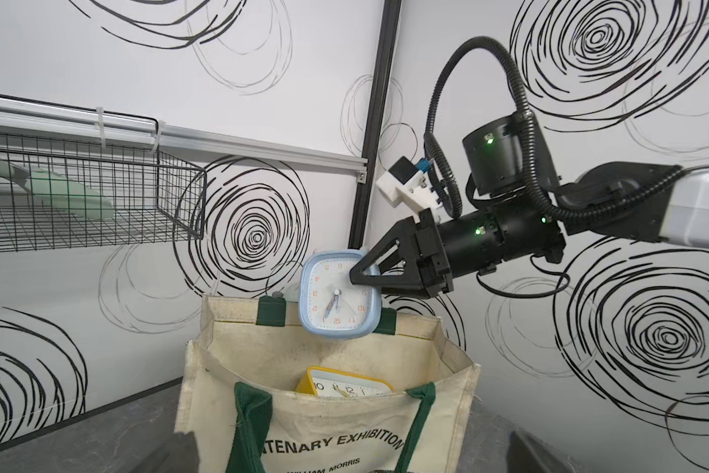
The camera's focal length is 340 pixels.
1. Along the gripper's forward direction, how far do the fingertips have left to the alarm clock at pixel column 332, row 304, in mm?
236mm more.
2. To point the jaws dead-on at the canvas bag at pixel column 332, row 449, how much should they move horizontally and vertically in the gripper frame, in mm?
It's 19mm left and 236mm down in the gripper's frame.
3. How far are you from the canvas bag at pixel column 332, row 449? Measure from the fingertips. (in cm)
28.6cm away.
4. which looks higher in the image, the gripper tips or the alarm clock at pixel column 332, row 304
In the image, the alarm clock at pixel column 332, row 304 appears higher than the gripper tips.
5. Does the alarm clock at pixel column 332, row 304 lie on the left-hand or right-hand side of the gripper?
It's left for the alarm clock at pixel column 332, row 304.
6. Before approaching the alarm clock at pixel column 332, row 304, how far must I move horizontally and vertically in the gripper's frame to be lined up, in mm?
Shift 20mm left and 119mm down.
